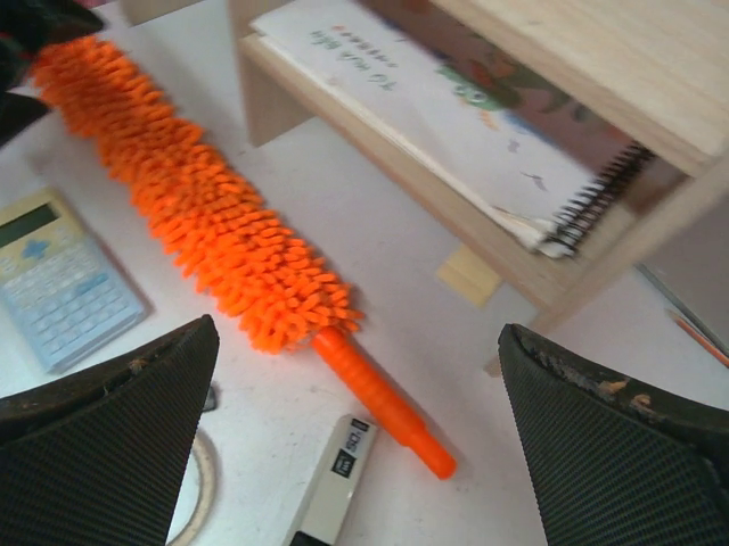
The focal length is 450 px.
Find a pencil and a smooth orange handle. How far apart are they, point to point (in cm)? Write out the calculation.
Pencil: pixel (685, 324), depth ≈ 41.0 cm
Smooth orange handle: pixel (385, 404), depth ≈ 32.9 cm
Gap in the image plane ≈ 28.3 cm
Depth gap = 41.0 − 32.9 = 8.1 cm
Straight-line distance = √(gap in the image plane² + depth gap²) = √(28.3² + 8.1²) = 29.4 cm
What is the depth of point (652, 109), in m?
0.17
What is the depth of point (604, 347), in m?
0.40
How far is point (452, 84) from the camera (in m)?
0.33
